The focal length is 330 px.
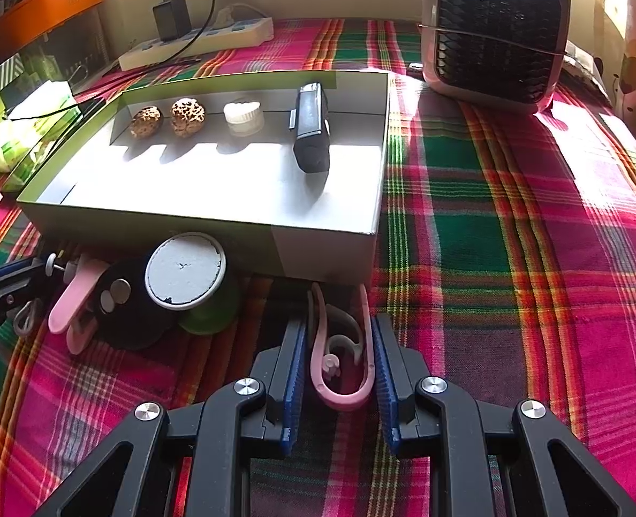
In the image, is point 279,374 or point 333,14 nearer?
point 279,374

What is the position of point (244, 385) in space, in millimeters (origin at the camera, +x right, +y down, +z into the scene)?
(-20, 34, 82)

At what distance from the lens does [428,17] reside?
0.191 m

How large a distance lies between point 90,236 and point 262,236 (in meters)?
0.120

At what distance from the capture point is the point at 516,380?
0.108m

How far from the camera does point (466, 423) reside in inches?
2.50

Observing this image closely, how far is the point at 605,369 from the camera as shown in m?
0.100

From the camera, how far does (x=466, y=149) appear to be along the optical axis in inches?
7.72

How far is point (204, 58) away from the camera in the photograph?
362mm

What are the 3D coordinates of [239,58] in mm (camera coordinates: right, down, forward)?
(-99, -238, 336)

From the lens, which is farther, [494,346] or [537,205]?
[537,205]

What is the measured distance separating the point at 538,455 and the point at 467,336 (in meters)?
0.076

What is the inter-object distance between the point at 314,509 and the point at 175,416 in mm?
60

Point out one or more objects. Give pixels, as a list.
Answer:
- pink clip (338, 393)

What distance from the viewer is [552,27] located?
0.145 meters

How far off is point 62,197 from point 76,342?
141 mm

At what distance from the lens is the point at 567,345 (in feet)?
0.367

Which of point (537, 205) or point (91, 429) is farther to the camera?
point (537, 205)
